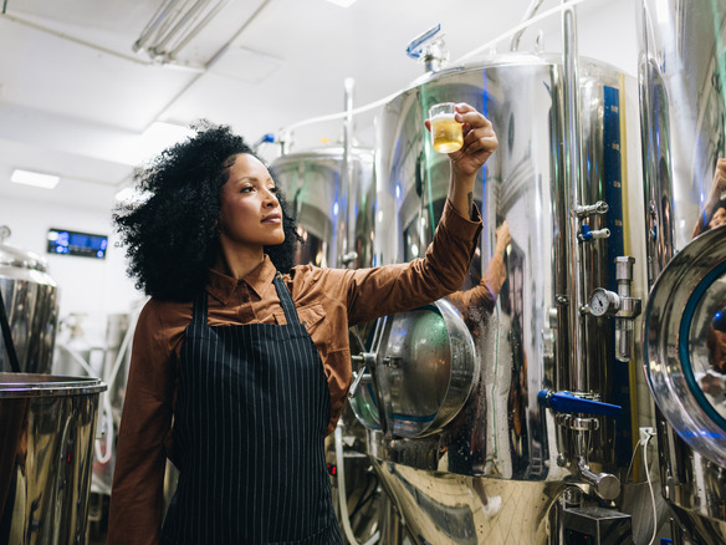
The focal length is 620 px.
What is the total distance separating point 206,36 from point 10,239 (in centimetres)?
443

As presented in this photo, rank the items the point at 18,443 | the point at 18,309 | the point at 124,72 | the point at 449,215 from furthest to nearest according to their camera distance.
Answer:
the point at 124,72 > the point at 18,309 > the point at 449,215 > the point at 18,443

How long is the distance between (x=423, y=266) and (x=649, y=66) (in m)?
0.63

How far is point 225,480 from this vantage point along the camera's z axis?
1.27 metres

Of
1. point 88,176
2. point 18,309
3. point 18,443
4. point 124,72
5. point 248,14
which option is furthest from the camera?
point 88,176

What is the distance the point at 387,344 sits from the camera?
1741 mm

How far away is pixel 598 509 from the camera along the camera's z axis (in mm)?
1404

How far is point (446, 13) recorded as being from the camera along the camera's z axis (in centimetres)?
315

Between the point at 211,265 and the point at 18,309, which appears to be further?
the point at 18,309

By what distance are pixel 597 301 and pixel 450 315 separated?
38 cm

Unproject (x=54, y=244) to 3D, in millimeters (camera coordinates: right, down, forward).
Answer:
(-3478, -314, 6865)

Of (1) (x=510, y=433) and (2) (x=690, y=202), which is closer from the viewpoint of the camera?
(2) (x=690, y=202)

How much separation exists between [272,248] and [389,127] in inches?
22.3

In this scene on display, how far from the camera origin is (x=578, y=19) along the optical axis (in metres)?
3.01

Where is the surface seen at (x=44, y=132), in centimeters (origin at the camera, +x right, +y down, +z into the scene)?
(-246, -108, 470)

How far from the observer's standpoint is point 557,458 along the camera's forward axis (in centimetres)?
147

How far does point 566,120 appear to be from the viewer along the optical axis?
1.59 metres

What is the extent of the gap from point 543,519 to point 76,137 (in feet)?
15.1

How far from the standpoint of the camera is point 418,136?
1.82m

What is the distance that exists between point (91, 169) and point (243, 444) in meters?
4.77

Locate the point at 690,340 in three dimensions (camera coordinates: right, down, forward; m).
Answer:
(0.56, 0.12, 1.07)

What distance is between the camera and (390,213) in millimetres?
1925

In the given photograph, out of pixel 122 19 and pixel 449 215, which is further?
pixel 122 19
